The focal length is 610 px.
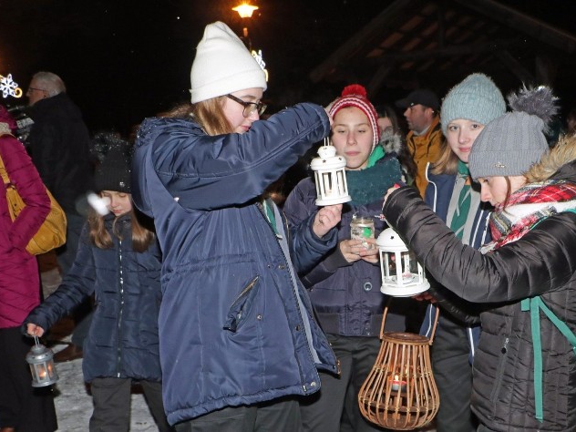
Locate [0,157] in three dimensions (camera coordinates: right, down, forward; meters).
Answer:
(-1.90, -0.39, 4.09)

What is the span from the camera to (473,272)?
208 centimetres

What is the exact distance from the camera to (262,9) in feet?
102

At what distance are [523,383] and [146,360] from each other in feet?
6.89

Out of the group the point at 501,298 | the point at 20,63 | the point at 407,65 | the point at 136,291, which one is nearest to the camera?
the point at 501,298

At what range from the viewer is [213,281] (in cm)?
222

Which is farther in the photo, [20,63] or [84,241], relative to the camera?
[20,63]

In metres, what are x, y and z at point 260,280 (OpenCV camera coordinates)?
(-0.10, 0.23, 2.25)

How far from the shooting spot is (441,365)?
3.46 m

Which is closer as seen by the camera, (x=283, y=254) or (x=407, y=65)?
(x=283, y=254)

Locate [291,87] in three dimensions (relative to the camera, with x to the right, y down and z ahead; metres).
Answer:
(0.14, -5.51, 26.28)

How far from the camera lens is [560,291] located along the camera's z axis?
7.42 feet

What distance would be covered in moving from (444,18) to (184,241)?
36.4ft

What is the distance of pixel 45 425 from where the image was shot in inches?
170

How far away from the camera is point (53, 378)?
3.82 metres

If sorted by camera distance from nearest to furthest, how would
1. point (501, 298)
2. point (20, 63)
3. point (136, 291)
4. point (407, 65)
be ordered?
point (501, 298)
point (136, 291)
point (407, 65)
point (20, 63)

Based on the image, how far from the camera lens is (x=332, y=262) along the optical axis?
3.39 metres

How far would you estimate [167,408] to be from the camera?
2.27 m

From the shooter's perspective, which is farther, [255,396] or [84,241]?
[84,241]

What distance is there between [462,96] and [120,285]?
2229 millimetres

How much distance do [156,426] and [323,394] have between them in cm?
182

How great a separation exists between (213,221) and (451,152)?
186cm

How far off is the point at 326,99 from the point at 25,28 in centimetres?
2303
